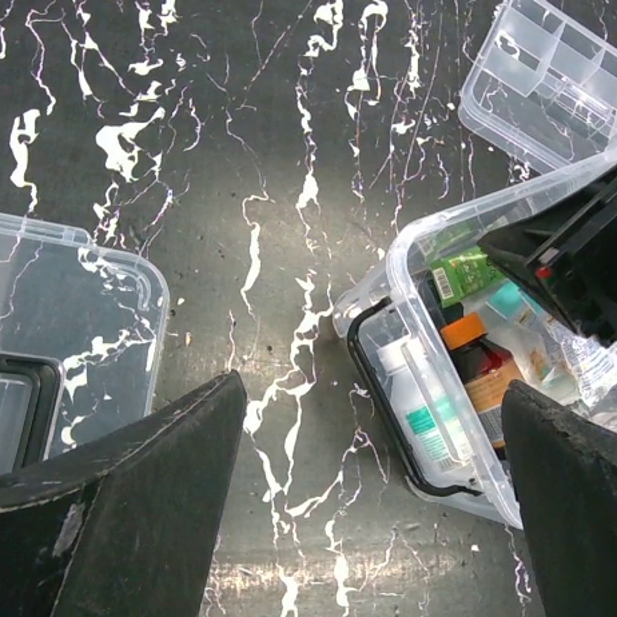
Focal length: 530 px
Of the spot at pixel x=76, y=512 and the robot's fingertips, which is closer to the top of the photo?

the robot's fingertips

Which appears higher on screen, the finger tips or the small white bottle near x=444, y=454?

the finger tips

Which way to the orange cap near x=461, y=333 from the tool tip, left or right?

right

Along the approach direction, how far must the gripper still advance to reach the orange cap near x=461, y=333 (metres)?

roughly 0.142 m

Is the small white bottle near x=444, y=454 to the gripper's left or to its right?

right

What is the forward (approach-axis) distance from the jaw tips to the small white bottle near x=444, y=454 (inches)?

roughly 2.5 in

